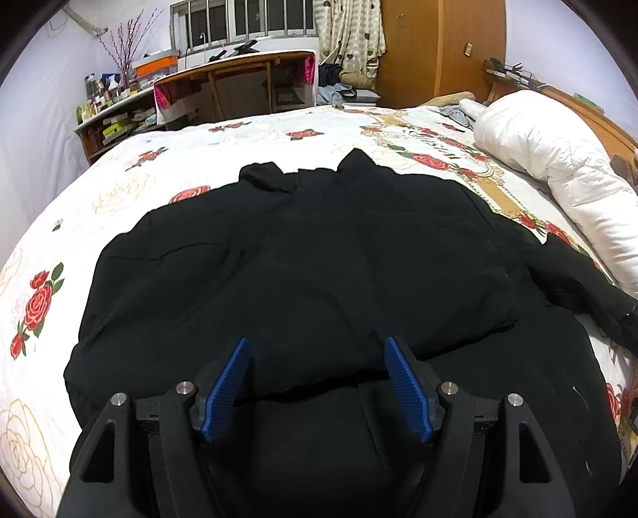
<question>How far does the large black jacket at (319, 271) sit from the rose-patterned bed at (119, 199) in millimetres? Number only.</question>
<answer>507</answer>
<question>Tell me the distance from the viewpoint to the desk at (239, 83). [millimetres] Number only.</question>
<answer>1241</answer>
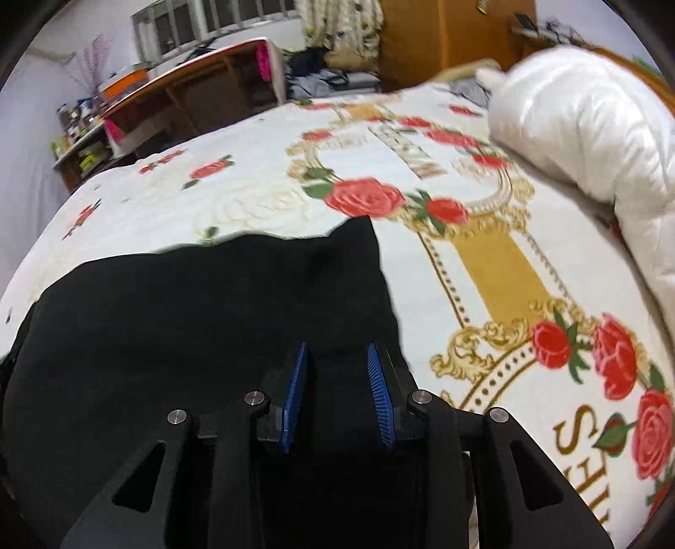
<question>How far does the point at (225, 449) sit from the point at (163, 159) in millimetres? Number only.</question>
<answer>848</answer>
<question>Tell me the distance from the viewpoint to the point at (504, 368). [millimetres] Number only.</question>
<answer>157</answer>
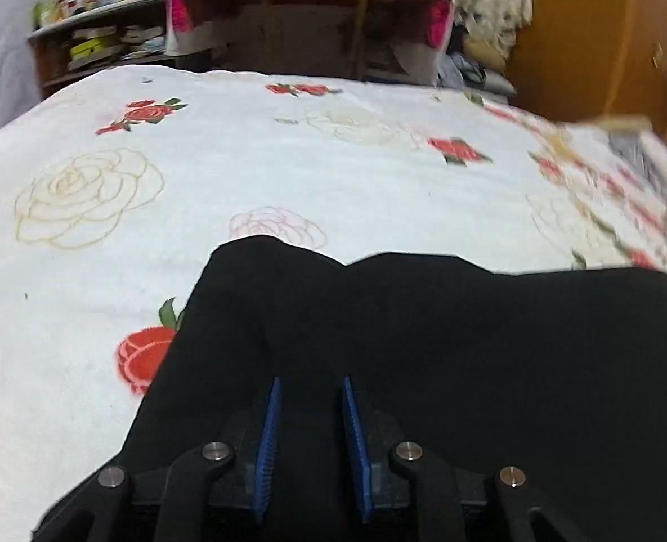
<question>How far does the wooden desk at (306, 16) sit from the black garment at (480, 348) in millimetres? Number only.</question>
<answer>1558</answer>
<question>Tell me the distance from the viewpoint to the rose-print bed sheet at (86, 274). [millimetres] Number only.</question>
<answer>206</answer>
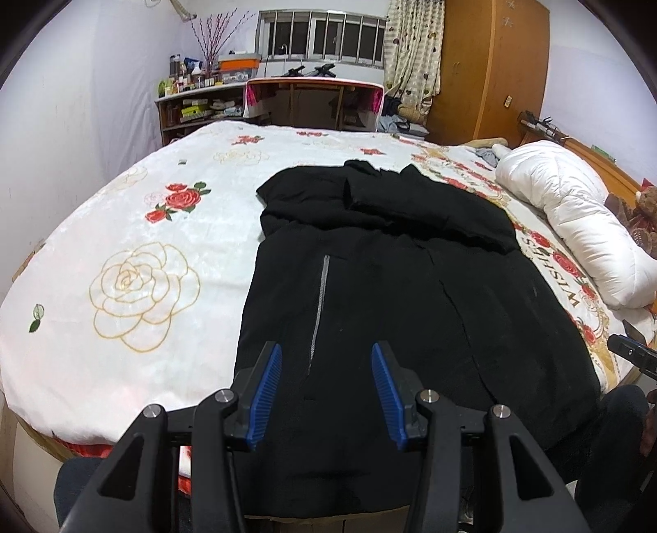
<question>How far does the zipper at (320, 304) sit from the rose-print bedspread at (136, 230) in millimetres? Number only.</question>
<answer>369</answer>
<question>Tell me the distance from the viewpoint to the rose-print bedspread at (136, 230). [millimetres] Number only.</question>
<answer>357</answer>
